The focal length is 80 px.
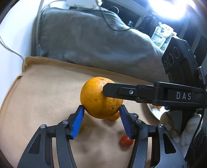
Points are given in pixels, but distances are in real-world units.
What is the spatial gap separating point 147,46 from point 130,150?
32.6 centimetres

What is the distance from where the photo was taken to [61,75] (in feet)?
0.716

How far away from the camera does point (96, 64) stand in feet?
0.843

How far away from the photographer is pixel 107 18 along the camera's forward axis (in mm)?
165

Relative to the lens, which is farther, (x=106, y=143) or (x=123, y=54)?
(x=123, y=54)

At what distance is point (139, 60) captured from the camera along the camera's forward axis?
25.5 cm

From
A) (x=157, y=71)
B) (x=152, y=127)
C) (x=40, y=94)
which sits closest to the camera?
(x=152, y=127)

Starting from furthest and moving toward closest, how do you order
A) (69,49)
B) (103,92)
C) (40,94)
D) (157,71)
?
(157,71) → (69,49) → (40,94) → (103,92)

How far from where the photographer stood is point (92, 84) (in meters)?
0.116

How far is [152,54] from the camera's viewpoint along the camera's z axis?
240mm

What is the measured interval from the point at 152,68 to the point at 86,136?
343 millimetres

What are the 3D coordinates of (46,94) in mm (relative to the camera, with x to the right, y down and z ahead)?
(-138, 22, 164)

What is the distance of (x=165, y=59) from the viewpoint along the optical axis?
12.1 cm

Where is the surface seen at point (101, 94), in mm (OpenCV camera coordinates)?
(0, 12, 108)

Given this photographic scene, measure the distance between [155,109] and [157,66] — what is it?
0.605ft

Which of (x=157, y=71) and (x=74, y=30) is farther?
(x=157, y=71)

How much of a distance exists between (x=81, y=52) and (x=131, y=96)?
0.682 feet

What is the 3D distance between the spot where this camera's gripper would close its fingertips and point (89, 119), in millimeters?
64

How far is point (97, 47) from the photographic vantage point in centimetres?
21.8

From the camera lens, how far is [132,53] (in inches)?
9.43

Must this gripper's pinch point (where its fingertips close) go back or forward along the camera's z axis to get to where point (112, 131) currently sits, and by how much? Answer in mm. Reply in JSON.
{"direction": "forward", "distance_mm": 36}

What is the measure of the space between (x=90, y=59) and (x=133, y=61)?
14.9 cm

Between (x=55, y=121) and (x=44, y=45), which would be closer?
(x=55, y=121)

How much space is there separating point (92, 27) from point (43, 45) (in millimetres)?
176

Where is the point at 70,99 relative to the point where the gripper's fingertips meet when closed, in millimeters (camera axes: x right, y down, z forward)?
(-77, -1, 54)

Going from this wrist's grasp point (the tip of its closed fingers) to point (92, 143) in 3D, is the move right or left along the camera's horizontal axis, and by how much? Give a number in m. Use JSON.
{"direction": "left", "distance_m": 0.019}

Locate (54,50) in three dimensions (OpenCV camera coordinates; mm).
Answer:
(-160, -122, 216)
